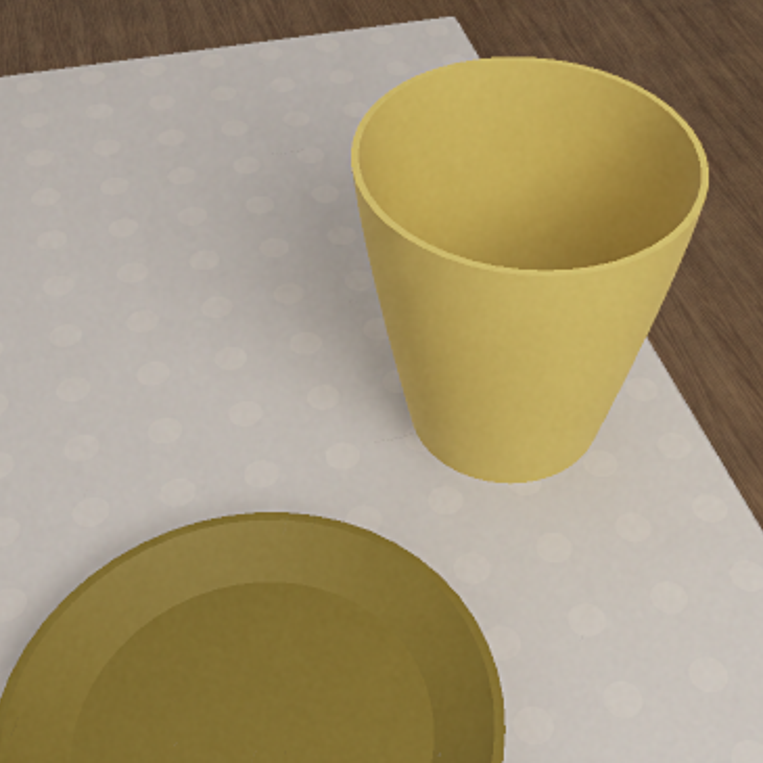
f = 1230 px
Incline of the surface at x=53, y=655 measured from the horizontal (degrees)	31
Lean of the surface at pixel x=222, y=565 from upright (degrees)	61
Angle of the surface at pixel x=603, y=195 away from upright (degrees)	9
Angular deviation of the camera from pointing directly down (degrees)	43
